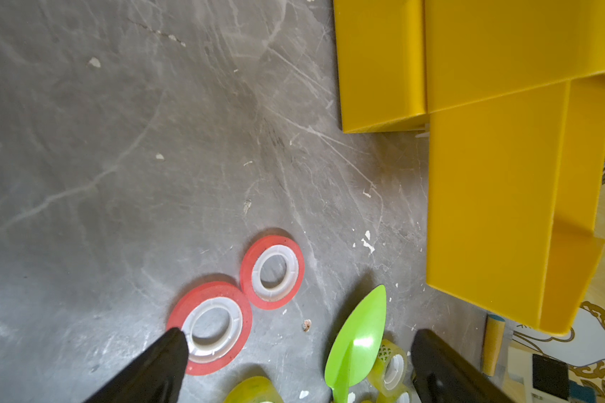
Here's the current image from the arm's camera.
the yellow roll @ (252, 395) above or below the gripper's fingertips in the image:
below
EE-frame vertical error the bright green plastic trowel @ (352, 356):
down 14.9cm
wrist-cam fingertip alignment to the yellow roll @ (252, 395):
left 3.1cm / down 10.1cm
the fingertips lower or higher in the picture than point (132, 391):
higher
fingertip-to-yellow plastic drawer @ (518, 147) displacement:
right 10.9cm / up 6.0cm / forward 5.4cm
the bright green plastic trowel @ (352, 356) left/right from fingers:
right 5.8cm
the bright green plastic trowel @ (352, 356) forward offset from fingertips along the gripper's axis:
9.0cm
